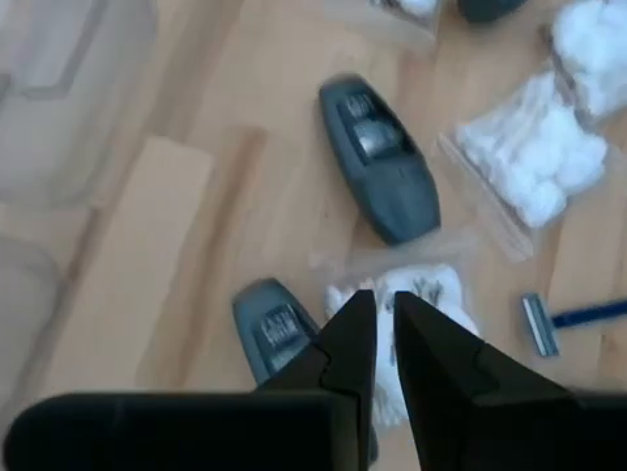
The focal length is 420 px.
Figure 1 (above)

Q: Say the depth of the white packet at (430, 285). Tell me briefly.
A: The depth is 0.230 meters.
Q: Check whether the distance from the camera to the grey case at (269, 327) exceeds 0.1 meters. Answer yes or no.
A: Yes
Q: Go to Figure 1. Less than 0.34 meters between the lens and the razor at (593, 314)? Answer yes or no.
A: Yes
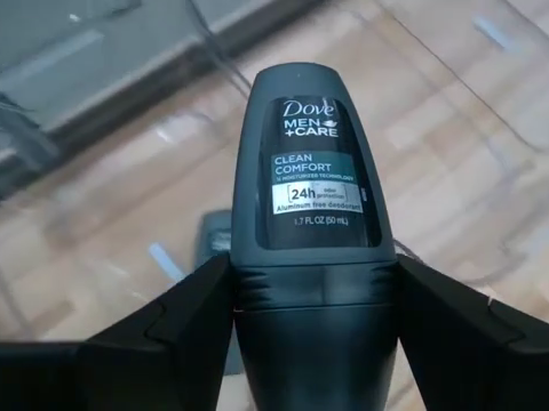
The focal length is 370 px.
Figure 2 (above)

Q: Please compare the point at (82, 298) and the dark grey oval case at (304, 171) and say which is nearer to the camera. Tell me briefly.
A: The dark grey oval case at (304, 171) is the nearer one.
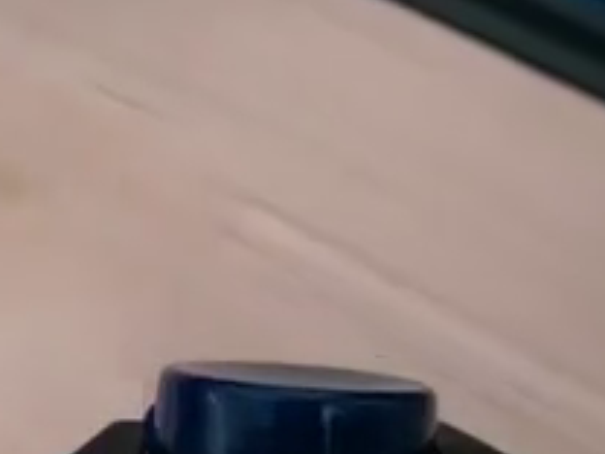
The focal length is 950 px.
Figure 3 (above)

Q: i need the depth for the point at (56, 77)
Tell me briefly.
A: I'd say 0.214 meters.
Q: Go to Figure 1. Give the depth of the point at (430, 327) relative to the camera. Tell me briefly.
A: The depth is 0.081 meters.
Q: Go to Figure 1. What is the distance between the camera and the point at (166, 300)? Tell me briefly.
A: Somewhere near 0.245 meters.
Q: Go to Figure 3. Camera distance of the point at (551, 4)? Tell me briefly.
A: That's 0.219 meters.
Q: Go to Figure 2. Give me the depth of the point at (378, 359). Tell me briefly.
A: 0.088 meters, roughly.
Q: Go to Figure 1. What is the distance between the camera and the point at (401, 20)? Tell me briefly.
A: Close to 0.274 meters.
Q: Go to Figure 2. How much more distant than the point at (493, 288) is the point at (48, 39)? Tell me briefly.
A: Estimated 0.054 meters.
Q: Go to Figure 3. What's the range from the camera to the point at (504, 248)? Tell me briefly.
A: Looks like 0.199 meters.
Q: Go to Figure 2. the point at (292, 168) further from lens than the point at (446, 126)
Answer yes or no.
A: No
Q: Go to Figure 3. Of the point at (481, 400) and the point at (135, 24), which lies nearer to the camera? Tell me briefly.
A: Looks like the point at (481, 400).
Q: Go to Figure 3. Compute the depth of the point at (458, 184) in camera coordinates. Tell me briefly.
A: Looks like 0.204 meters.
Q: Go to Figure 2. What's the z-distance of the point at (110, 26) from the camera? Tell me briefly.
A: That's 0.318 meters.
